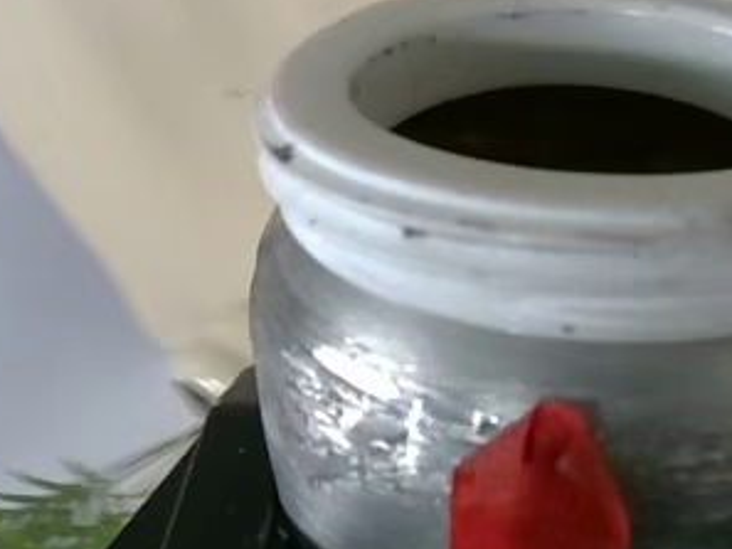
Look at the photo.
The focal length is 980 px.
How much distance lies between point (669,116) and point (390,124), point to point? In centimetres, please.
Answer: Around 2.0 cm.
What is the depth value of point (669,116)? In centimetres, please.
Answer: Around 6.9 cm.
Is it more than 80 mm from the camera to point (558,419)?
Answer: No.
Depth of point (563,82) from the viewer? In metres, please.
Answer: Around 0.070 m.
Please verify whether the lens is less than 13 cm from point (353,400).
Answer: Yes.
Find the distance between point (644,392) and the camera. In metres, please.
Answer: Around 0.052 m.
